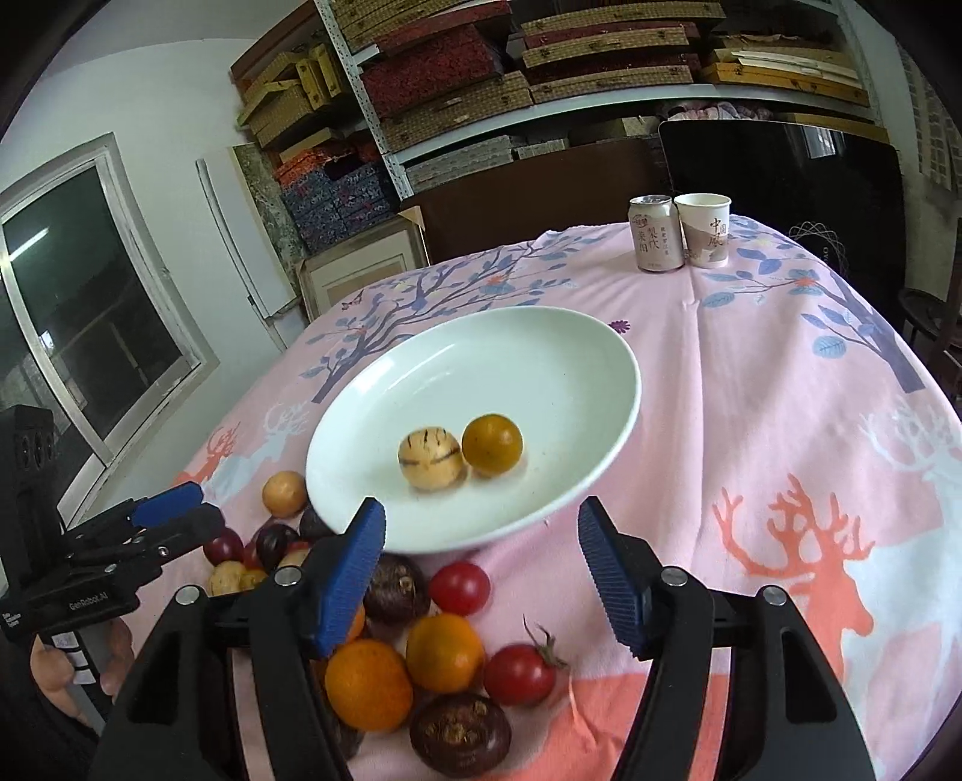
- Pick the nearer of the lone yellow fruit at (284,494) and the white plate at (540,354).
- the lone yellow fruit
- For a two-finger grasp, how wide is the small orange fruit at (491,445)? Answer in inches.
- 1.4 inches
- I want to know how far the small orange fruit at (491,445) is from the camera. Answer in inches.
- 8.5 inches
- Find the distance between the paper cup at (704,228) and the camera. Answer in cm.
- 33.6 centimeters
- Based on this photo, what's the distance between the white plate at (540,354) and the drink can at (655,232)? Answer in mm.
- 226 millimeters
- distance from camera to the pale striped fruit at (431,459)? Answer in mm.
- 233 millimeters
